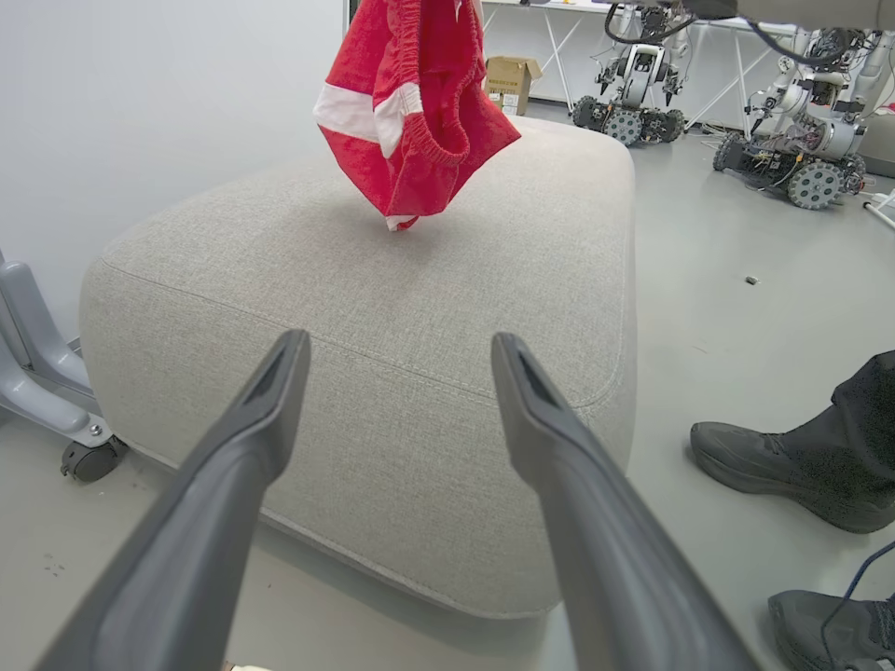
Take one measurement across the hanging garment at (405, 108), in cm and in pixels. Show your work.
Actual size ~ 13.4 cm
Edge pixels: (323, 133), (482, 85)
Size in the image = sqrt((482 - 323)**2 + (133 - 85)**2) = 166 px
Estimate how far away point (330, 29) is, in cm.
116.4
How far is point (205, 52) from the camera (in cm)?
81.0
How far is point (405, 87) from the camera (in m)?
0.318
